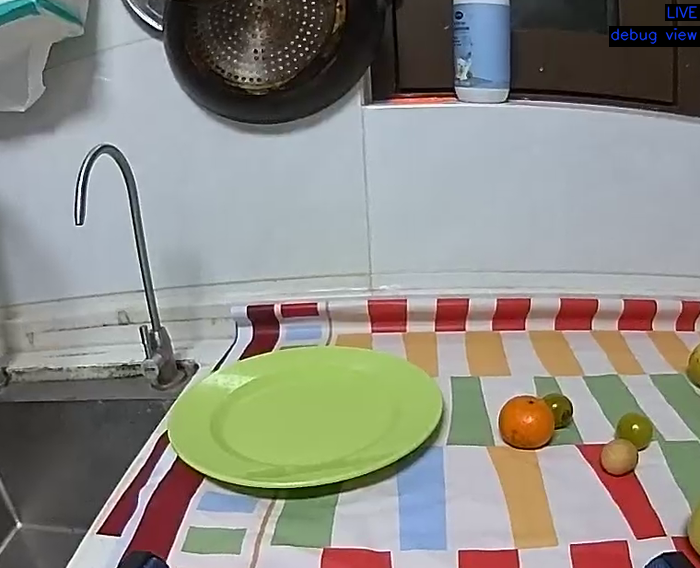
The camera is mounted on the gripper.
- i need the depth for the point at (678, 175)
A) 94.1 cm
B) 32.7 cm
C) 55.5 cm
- C
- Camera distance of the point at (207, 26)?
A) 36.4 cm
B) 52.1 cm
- B
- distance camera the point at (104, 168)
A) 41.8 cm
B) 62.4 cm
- B
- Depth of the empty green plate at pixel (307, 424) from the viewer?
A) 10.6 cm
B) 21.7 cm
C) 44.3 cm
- C
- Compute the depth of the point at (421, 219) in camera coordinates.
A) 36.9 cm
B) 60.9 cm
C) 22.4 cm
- B
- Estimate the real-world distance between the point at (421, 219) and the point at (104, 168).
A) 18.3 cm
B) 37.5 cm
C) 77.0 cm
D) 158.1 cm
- B
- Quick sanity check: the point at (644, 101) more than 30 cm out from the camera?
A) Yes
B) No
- A
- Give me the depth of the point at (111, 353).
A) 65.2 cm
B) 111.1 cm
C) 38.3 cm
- A
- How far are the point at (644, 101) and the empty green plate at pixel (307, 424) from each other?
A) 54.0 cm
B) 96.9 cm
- A
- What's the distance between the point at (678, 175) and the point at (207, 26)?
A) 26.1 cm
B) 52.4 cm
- B
